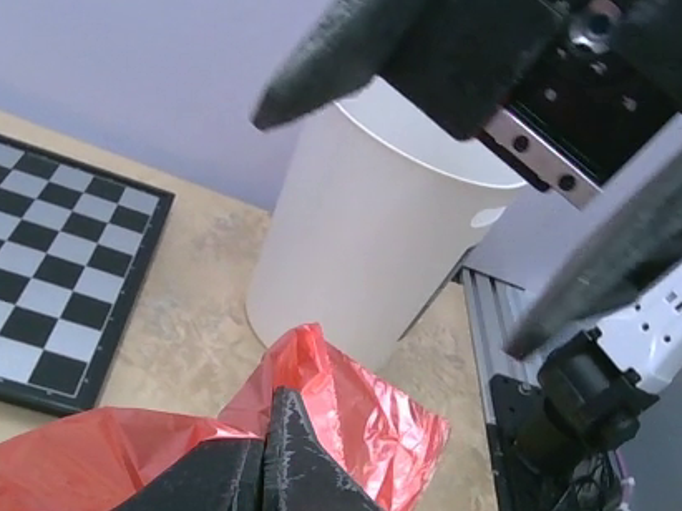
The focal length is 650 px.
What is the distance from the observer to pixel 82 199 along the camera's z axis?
0.64 metres

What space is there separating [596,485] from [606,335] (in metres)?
0.16

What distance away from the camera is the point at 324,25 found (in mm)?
170

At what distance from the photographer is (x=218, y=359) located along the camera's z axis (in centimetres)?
57.8

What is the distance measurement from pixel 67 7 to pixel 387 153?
0.46m

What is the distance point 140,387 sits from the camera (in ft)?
1.71

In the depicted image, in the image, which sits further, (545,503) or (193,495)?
(545,503)

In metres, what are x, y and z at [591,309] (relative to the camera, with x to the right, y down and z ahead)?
(0.058, 0.013, 0.153)

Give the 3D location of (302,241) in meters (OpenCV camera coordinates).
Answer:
(-0.033, -0.011, 0.544)

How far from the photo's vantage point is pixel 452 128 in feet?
0.74

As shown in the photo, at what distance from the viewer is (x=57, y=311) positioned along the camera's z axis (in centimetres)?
51.9

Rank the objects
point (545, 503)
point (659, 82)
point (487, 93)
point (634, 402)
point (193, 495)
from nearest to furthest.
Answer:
point (193, 495), point (659, 82), point (487, 93), point (634, 402), point (545, 503)

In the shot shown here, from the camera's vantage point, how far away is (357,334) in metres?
0.57

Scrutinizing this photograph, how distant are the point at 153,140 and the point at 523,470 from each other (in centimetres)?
55.8

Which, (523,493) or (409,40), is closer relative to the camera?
(409,40)

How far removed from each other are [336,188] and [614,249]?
0.36 metres

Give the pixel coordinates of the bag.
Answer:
(372, 413)

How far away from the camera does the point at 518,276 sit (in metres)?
0.88
